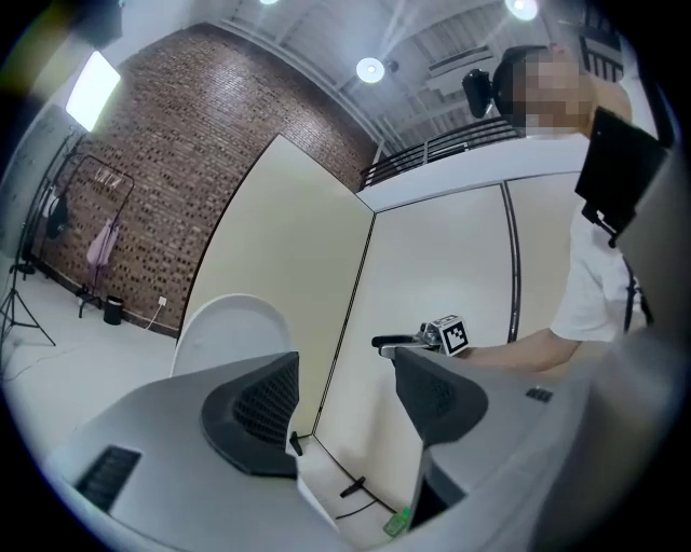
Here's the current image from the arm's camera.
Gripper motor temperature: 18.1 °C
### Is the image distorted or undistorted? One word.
Distorted

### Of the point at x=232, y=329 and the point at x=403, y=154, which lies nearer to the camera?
In the comparison between the point at x=232, y=329 and the point at x=403, y=154, the closer to the camera is the point at x=232, y=329.

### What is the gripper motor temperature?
18.1 °C

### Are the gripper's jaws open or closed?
Open

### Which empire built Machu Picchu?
The Inca Empire

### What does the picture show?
A wide-angle view past gray and black gripper jaws shows a person in a white shirt holding a device with a square marker, with pale panels, a brick wall and a studio light behind.

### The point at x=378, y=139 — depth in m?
The z-distance from the camera to the point at x=378, y=139 is 3.53 m.

